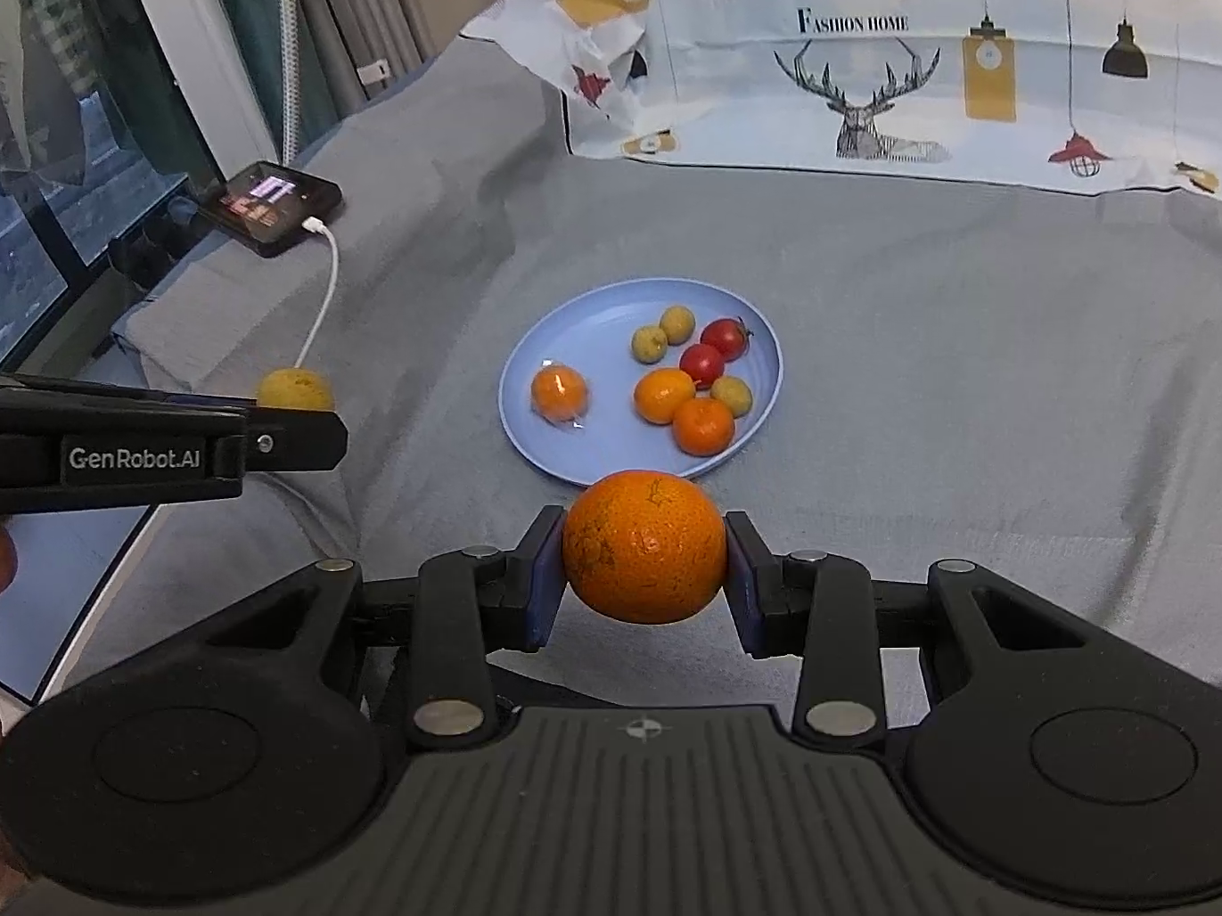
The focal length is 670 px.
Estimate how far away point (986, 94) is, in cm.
63.1
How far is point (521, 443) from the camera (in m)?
0.431
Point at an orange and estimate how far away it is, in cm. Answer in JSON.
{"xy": [644, 546], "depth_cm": 11.9}
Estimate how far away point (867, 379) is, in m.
0.440
